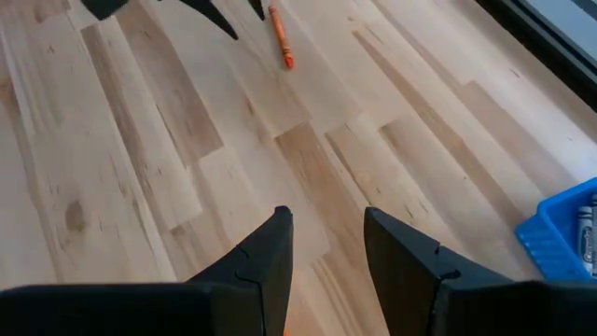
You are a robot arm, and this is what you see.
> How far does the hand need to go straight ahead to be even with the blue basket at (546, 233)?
3.3 inches.
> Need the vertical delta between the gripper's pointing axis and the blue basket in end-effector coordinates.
Down 2.4 inches.
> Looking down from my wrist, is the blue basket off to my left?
Nope.
